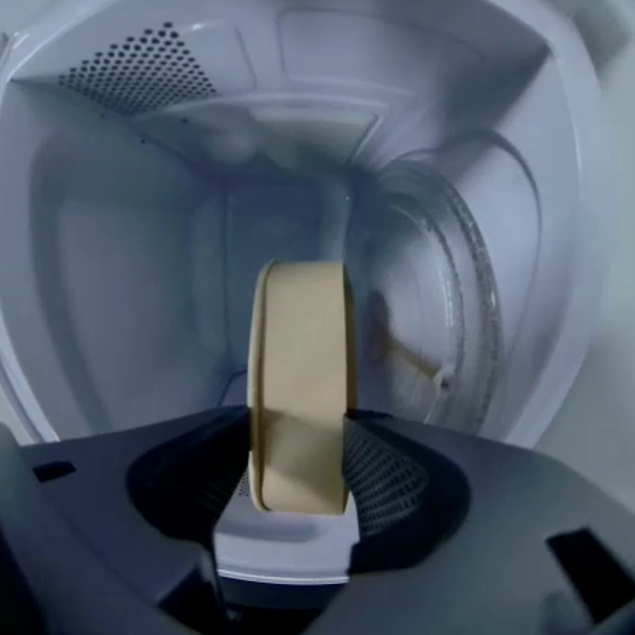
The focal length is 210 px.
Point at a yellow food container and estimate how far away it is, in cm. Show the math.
Pixel: (299, 386)
Opposite edges: (248, 389), (355, 389)
Apparent size = 355 - 248 = 107 px
Real size ≈ 5.2 cm
Depth = focal length * real size / apparent size = 210 * 5.2 / 107 = 10.2 cm
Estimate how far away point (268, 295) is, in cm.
10.7
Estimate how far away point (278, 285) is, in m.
0.11
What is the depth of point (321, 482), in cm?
9.4
